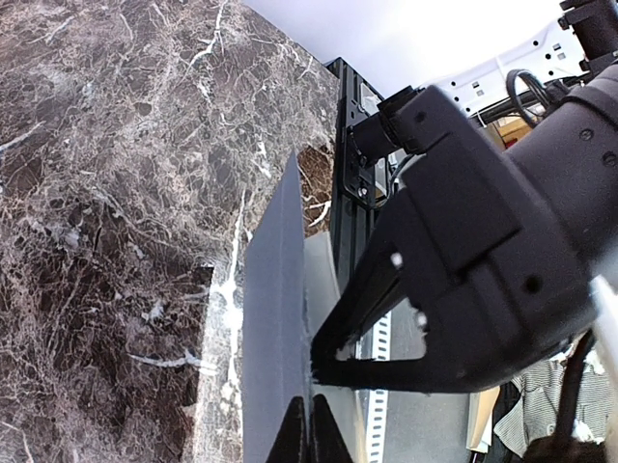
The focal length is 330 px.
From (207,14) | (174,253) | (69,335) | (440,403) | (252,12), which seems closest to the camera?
(69,335)

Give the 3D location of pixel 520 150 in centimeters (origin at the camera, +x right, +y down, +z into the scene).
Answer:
(6.0, -2.2, 7.5)

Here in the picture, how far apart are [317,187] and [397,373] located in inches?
12.59

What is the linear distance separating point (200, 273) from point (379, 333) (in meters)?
0.24

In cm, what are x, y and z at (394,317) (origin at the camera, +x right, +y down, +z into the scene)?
(12.5, 11.4, 42.2)

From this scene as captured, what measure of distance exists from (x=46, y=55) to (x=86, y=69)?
42 mm

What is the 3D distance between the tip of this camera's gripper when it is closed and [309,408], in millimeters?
10

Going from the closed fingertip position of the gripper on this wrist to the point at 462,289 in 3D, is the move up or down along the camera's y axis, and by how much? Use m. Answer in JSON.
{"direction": "up", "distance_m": 0.043}

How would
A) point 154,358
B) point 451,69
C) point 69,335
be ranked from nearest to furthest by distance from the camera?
point 69,335 < point 154,358 < point 451,69

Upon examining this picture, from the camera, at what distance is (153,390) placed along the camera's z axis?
0.657 ft

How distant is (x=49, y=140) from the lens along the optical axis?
19.3 centimetres

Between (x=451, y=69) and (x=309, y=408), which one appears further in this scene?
(x=451, y=69)

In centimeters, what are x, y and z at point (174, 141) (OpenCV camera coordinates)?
(-11.3, -8.2, 27.5)

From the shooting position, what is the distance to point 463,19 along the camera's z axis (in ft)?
1.53

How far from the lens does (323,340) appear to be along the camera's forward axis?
126mm

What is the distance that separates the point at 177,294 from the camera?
0.24 meters

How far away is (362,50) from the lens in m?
0.56

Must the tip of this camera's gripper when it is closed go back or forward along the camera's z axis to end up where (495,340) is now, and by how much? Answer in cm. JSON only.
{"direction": "back", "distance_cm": 4.2}

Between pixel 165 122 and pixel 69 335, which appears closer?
pixel 69 335

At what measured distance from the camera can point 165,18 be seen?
302mm

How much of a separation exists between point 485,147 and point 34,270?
9.51 inches

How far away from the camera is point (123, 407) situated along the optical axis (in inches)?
7.12

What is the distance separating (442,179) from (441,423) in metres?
0.53

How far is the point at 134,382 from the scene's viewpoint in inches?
7.61

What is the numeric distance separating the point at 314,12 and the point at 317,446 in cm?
60.4

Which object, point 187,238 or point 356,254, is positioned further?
point 356,254

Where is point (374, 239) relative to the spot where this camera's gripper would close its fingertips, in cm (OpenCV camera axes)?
(2.2, -5.2, 1.5)
